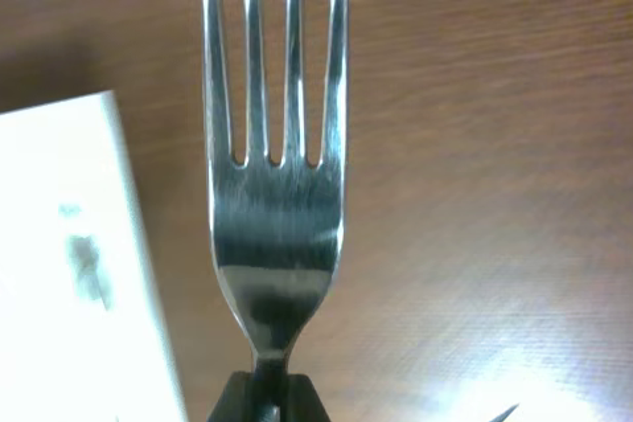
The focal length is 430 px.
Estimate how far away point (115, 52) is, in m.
0.231
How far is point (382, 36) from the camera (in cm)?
20.8
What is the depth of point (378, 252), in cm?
23.4
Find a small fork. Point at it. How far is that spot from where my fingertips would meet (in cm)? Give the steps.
Where the fingertips would meet: pixel (264, 394), depth ≈ 9.5 cm
Small fork: pixel (274, 200), depth ≈ 8.4 cm
Forward = object depth - fingertip depth = 8.4 - 9.5 = -1.1 cm
Right of the fingertips ≈ 0.2 cm
Down from the fingertips ≈ -4.2 cm
Distance = √(forward² + right² + down²) = √((-1.1)² + 0.2² + (-4.2)²) = 4.3 cm
